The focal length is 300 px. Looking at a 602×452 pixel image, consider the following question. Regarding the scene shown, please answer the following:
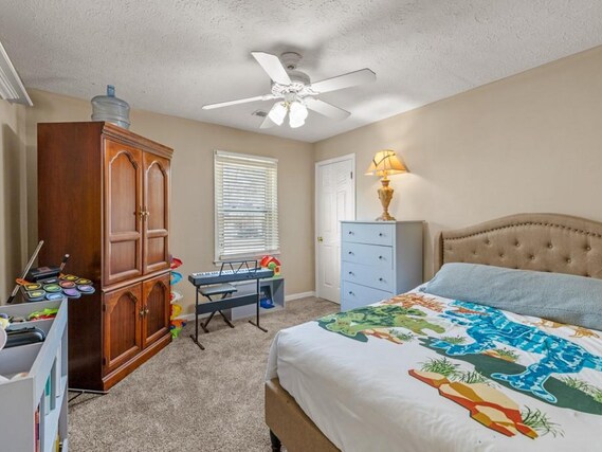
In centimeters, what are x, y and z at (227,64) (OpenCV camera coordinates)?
(-57, -126, 231)

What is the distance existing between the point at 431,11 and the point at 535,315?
2035 millimetres

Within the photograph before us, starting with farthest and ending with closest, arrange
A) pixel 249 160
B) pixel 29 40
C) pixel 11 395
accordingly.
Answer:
pixel 249 160 → pixel 29 40 → pixel 11 395

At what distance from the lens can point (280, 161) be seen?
14.6ft

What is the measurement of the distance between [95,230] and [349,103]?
260 centimetres

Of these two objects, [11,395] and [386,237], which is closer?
[11,395]

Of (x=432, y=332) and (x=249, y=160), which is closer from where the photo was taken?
(x=432, y=332)

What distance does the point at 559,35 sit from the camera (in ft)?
6.44

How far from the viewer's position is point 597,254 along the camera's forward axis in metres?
2.06

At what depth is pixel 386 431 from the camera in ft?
3.31

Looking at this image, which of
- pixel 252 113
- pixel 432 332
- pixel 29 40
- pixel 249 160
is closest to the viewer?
pixel 432 332

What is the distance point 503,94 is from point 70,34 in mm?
3365

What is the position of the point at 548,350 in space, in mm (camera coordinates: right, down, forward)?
(1206, 608, 1432)

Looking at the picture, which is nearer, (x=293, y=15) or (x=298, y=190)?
(x=293, y=15)

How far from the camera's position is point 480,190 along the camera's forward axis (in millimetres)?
2797

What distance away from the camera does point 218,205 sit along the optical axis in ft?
12.8

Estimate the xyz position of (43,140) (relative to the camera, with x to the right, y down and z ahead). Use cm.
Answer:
(-191, -64, 222)

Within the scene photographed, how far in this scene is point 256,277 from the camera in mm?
3352

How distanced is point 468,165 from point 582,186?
883 mm

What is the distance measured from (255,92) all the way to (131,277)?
2002mm

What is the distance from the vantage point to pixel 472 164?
112 inches

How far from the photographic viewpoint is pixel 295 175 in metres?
4.61

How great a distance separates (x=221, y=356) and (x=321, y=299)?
86.0 inches
